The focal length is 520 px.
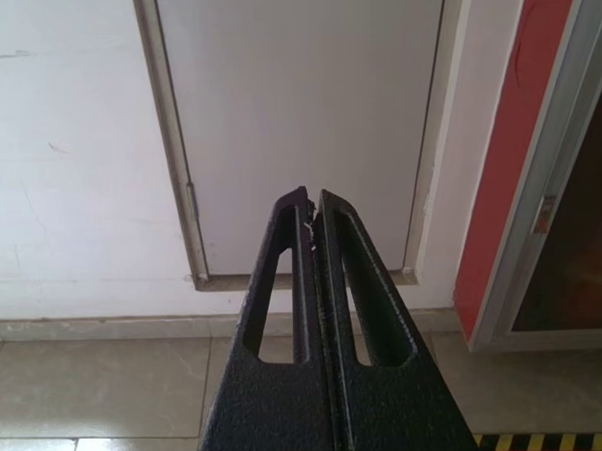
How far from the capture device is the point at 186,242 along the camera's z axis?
4.112ft

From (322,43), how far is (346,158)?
0.26 metres

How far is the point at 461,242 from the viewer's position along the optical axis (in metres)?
1.26

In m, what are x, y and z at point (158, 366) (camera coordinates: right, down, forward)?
(-0.385, 0.378, 1.378)

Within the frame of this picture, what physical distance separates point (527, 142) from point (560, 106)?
3.52 inches

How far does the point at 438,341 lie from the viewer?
4.665 ft

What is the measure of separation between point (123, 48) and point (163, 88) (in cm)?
11.1

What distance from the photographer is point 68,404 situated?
4.262ft

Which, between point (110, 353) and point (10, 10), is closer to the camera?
point (10, 10)

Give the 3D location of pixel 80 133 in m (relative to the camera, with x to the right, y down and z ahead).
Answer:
(-0.452, -0.189, 1.044)

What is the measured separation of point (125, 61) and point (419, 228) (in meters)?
0.75

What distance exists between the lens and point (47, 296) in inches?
53.55

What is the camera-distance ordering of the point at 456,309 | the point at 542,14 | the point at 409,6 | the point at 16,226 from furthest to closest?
1. the point at 456,309
2. the point at 16,226
3. the point at 409,6
4. the point at 542,14

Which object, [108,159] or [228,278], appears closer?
[108,159]

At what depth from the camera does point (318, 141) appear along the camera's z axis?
1.11 metres

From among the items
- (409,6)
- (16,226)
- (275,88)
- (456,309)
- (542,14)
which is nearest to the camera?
(542,14)

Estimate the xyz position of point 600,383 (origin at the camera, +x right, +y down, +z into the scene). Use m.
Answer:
(0.730, 0.386, 1.326)

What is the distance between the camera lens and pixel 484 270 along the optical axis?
3.691 ft

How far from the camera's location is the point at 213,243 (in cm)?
129.0

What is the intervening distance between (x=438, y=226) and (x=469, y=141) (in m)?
0.23

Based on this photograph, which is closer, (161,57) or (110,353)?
(161,57)

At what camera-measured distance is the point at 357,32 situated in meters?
0.96

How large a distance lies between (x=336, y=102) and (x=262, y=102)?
0.15 m
